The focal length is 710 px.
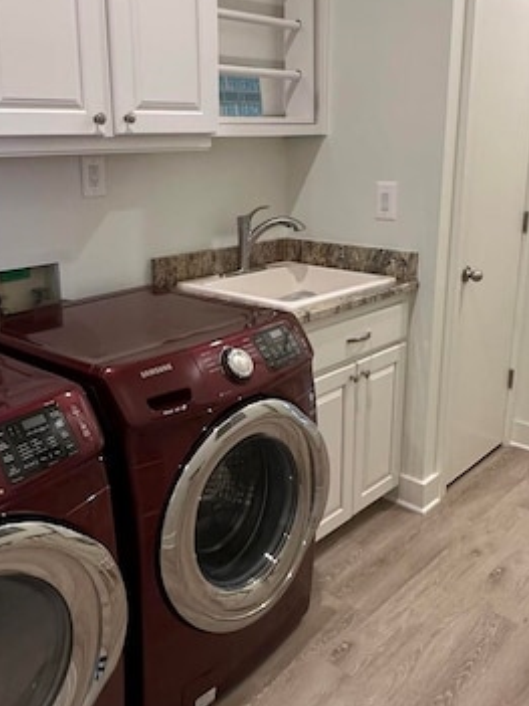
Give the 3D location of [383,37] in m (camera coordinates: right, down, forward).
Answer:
(0.41, -1.11, 2.42)

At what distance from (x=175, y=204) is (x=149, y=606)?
52.6 inches

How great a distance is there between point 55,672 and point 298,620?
92cm

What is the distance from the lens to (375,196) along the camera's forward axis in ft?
8.46

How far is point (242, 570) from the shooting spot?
1.87 meters

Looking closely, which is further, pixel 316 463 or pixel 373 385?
pixel 373 385

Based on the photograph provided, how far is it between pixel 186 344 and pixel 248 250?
1049mm

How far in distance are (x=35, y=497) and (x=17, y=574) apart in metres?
0.13

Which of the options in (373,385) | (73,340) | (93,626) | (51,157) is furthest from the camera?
(373,385)

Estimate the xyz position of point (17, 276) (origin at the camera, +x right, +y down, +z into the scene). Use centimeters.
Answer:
(-71, -22, 198)

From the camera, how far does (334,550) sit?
100 inches

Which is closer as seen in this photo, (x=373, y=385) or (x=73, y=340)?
(x=73, y=340)

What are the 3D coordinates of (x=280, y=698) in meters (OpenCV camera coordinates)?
(0.04, 0.90, 1.91)

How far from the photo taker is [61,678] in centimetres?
138

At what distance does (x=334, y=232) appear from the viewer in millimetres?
2730

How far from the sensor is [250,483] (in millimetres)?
1926

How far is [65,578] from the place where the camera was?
1279 mm

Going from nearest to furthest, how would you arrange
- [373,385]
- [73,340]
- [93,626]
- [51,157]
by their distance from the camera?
[93,626]
[73,340]
[51,157]
[373,385]

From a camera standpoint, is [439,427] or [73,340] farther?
[439,427]

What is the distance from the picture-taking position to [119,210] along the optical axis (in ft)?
7.24

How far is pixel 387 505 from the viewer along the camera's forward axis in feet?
9.26

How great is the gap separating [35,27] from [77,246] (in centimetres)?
70

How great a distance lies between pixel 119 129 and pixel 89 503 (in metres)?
0.96
